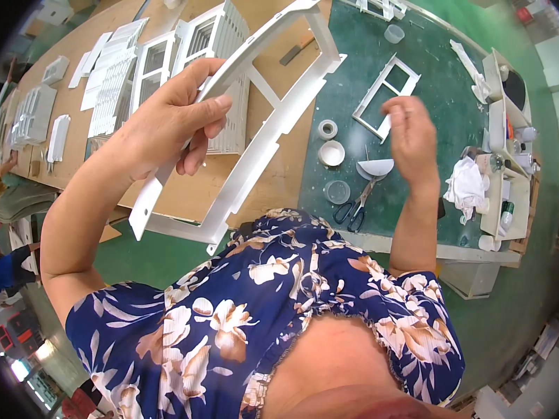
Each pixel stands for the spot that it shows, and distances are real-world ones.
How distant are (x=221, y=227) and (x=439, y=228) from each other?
741mm

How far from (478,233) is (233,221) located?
983mm

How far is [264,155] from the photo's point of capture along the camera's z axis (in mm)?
254

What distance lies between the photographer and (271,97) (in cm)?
21.8

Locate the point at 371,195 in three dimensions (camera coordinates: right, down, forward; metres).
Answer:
(0.270, -0.041, 0.593)

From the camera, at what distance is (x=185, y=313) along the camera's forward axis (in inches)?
7.05

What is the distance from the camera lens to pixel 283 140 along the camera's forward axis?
22.39 inches

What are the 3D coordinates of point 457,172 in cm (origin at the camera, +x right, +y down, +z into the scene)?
(63.2, -13.3, 56.3)

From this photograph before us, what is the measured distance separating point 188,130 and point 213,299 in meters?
0.161

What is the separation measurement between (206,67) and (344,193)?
1.584 ft

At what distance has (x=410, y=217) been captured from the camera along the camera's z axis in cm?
26.9

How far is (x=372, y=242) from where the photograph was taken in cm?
60.4

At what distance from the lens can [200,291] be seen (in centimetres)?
21.2

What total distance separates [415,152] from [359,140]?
40.8 centimetres

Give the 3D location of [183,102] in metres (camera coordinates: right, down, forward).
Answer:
(-0.075, -0.082, 0.139)

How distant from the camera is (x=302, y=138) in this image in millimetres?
573

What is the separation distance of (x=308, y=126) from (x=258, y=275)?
0.467m

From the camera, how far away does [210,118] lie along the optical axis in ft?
0.502
